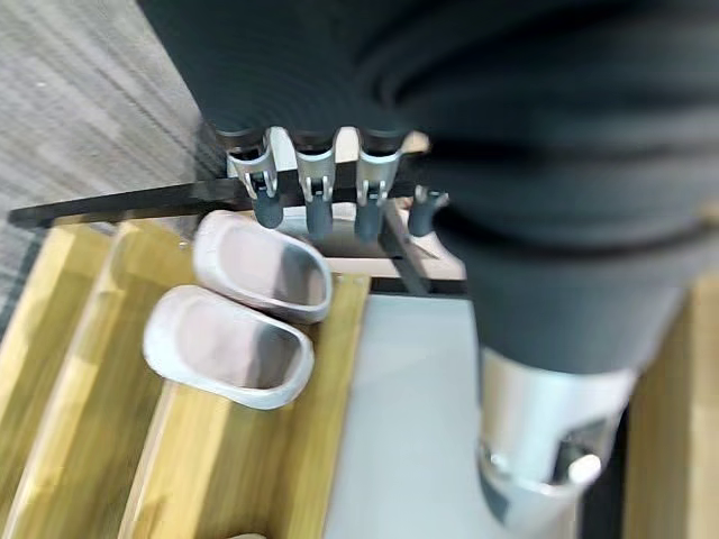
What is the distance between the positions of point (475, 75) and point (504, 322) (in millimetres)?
40

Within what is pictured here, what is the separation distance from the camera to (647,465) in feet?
0.626

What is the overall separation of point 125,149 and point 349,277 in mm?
531

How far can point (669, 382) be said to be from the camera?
0.187 metres

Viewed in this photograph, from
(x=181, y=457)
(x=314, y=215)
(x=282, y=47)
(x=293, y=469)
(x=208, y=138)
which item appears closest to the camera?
(x=282, y=47)

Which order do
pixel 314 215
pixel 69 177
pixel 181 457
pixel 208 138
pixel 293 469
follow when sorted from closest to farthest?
pixel 314 215
pixel 181 457
pixel 293 469
pixel 69 177
pixel 208 138

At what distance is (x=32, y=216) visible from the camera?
0.491m

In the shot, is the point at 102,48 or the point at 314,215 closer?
the point at 314,215

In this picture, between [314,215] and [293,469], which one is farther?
[293,469]

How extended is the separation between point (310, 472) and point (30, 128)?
681 millimetres

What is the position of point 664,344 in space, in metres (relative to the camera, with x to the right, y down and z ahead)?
(0.165, 0.029, 0.195)

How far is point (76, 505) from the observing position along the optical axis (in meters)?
0.399

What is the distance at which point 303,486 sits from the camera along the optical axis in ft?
1.492

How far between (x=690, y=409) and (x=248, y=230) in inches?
13.57

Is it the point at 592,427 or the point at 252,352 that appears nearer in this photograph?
the point at 592,427

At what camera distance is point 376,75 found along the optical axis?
0.203 feet

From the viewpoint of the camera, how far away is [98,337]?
408mm

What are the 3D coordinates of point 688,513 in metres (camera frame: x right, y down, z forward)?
(0.147, 0.101, 0.159)

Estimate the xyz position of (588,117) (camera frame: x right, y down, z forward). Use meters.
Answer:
(0.028, -0.022, 0.044)

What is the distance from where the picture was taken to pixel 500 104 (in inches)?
1.92

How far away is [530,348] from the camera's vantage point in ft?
0.209

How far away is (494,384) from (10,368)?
65.4 centimetres

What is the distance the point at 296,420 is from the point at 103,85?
0.690 m
